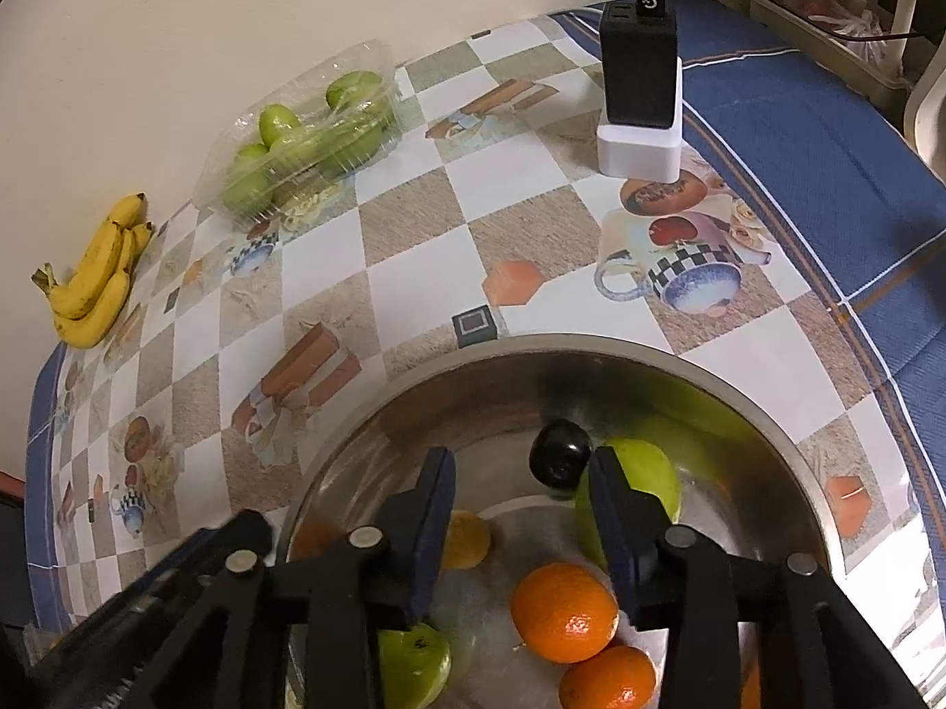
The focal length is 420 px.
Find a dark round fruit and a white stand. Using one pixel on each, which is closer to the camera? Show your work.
Dark round fruit: at (560, 453), depth ≈ 15.3 cm
White stand: at (631, 151), depth ≈ 20.6 cm
Compare the depths: 15.3 < 20.6
Closer: dark round fruit
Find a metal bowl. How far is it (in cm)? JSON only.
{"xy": [484, 401], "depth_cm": 17.4}
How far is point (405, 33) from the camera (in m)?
0.310
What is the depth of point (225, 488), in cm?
20.2
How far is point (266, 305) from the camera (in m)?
0.246
